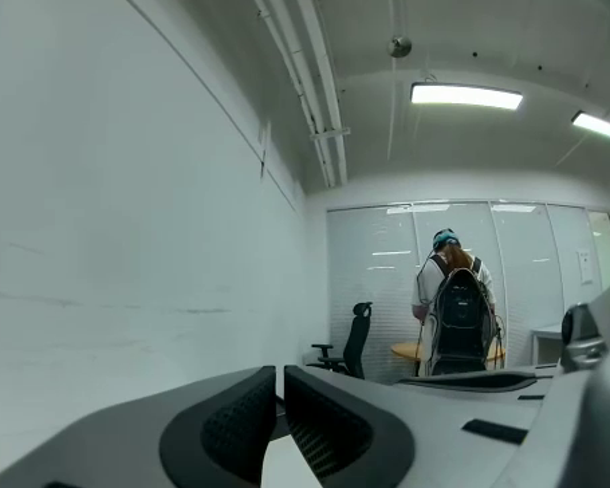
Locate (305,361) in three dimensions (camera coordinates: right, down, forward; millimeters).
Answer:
(28, 1413, 2203)

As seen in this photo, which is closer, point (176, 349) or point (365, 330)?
point (176, 349)

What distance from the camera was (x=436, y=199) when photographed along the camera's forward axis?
247.2 cm

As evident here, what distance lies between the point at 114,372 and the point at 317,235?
2.472m

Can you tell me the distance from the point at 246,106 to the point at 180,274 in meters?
1.238

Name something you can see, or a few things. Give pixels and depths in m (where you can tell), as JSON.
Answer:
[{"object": "backpack", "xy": [457, 319]}, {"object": "office chair", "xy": [357, 343], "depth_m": 1.825}]

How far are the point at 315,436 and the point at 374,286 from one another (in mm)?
2479

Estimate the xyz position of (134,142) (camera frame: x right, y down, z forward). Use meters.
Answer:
(-0.492, -0.323, 0.458)

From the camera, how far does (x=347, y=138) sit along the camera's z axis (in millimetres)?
2994

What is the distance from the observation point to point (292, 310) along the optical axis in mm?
1917

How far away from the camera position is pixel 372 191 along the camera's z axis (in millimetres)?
2694

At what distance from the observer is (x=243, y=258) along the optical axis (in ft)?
3.488

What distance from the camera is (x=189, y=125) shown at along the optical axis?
70.1 cm

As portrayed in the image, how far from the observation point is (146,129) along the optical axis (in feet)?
1.639

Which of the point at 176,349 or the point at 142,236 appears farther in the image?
the point at 176,349

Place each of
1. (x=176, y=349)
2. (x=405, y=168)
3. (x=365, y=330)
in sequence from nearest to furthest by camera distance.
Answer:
(x=176, y=349) → (x=365, y=330) → (x=405, y=168)

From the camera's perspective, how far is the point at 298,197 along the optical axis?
2.470 metres

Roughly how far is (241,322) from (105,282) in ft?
2.411
